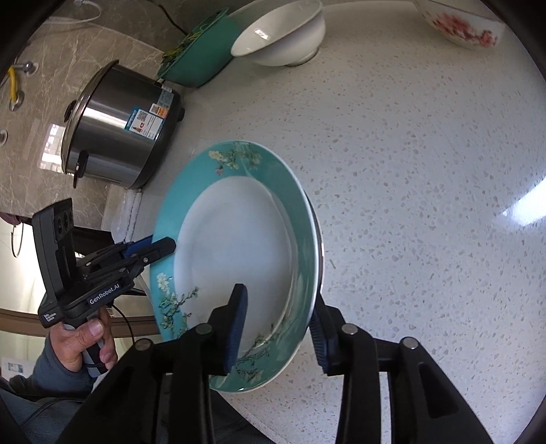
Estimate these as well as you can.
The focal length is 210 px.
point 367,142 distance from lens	131 mm
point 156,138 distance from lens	294 mm
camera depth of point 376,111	127 mm
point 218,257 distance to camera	187 mm
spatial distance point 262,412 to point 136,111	445 mm
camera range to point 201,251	201 mm
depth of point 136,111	246 mm
